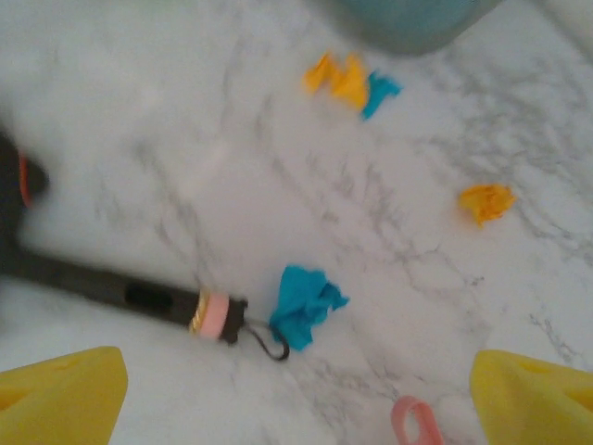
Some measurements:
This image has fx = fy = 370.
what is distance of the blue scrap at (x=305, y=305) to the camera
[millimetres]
I'd say 248 mm.

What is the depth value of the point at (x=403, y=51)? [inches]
Its depth is about 13.3 in.

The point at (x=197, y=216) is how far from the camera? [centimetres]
That's 25.4 cm.

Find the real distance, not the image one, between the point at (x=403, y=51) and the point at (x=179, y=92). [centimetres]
roughly 21.0 cm

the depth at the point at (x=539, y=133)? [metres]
I'd estimate 0.395 m.

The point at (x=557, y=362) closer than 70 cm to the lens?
Yes.

